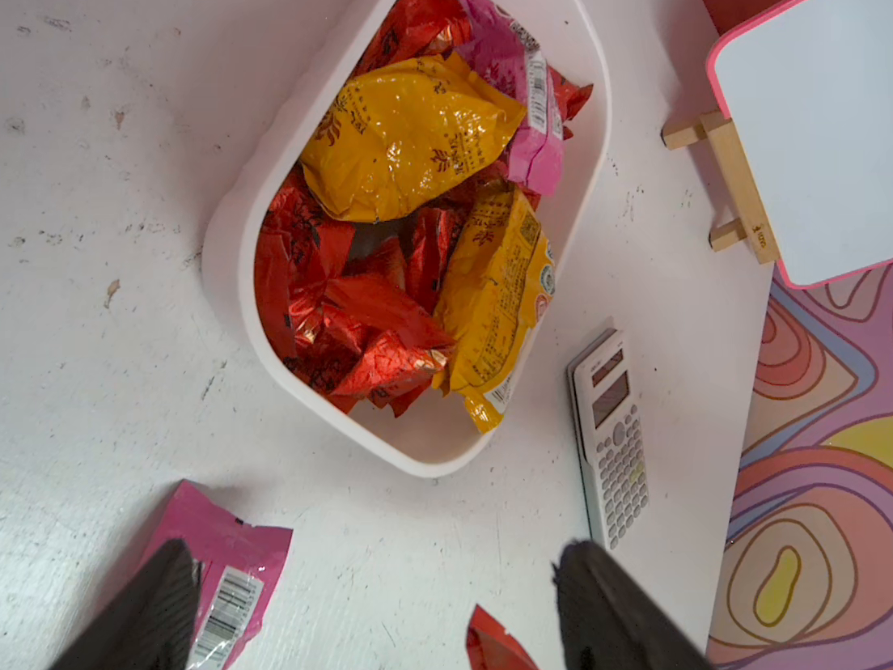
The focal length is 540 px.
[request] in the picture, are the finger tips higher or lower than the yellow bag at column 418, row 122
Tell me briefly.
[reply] In the picture, the finger tips appear lower than the yellow bag at column 418, row 122.
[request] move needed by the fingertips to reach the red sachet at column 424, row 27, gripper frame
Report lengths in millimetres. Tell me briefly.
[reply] Looks like 24 millimetres right, 66 millimetres up and 217 millimetres forward.
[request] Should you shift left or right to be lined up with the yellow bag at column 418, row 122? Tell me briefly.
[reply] The yellow bag at column 418, row 122? right.
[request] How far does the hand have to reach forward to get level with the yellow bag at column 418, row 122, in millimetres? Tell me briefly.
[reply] 166 millimetres ahead.
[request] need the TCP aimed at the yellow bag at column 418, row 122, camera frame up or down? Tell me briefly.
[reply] Go up to aim at the yellow bag at column 418, row 122.
